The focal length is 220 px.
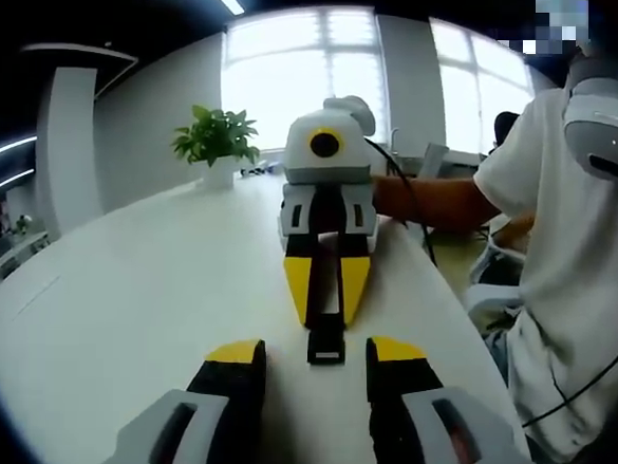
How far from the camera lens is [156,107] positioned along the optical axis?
1.904 meters

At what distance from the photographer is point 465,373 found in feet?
0.276

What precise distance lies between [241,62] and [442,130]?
2282 mm

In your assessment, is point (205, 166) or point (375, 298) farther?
point (205, 166)

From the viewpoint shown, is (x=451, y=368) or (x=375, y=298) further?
(x=375, y=298)

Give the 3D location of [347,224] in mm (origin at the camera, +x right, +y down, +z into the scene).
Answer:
(31, -6, 181)

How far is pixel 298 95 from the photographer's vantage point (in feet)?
6.515

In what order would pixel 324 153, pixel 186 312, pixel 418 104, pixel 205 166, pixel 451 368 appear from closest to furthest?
pixel 451 368, pixel 186 312, pixel 324 153, pixel 205 166, pixel 418 104

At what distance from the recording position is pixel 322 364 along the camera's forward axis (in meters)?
0.111

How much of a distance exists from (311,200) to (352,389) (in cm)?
15.7

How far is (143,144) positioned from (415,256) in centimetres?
305.3

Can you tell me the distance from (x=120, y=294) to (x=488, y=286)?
0.624 metres

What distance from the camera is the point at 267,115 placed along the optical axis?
2.078 metres

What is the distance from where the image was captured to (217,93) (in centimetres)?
190.0

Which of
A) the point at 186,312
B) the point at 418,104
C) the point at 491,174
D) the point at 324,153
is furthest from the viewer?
the point at 418,104

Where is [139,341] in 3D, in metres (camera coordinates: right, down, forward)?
(-0.125, 0.081, 0.114)

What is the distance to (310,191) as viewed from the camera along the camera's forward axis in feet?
0.688

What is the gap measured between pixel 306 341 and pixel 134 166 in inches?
124.32

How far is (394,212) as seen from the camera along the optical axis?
29.7cm

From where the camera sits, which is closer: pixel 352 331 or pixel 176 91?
pixel 352 331

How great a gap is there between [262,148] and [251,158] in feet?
4.792

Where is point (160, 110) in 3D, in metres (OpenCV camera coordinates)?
(-1.763, -1.450, 1.920)

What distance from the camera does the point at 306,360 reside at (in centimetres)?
11.3
